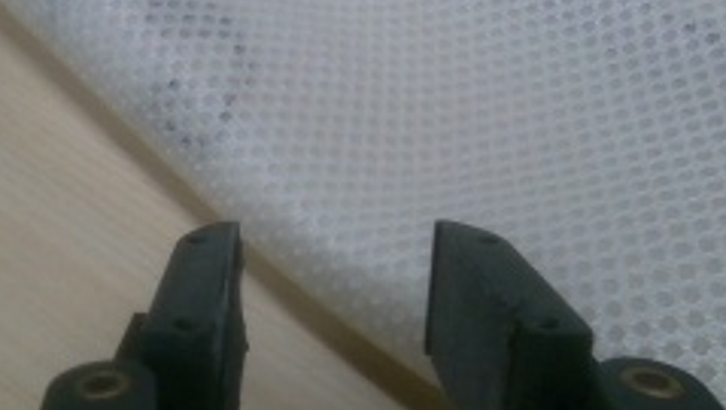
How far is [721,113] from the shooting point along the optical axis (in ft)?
0.506

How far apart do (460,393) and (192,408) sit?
0.115 ft

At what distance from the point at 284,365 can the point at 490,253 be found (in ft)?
0.207

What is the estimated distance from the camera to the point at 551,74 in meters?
0.165

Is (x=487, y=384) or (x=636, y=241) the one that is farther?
(x=636, y=241)

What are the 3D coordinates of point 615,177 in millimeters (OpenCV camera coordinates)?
(51, -5, 145)

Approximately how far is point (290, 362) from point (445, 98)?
7.1 centimetres

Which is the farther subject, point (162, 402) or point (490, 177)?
point (490, 177)

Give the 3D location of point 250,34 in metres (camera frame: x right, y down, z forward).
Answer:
(-0.027, -0.041, 0.157)

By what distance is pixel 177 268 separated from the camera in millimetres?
85

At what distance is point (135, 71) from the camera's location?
149 mm

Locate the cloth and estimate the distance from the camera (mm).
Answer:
[575, 62], 166 mm

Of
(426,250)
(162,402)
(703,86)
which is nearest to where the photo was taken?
(162,402)

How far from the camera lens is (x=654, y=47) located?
0.167 meters

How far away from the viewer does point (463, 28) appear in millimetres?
170

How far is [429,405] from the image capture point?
5.32 inches

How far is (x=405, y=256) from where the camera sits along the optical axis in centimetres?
12.4

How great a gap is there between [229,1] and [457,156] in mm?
68
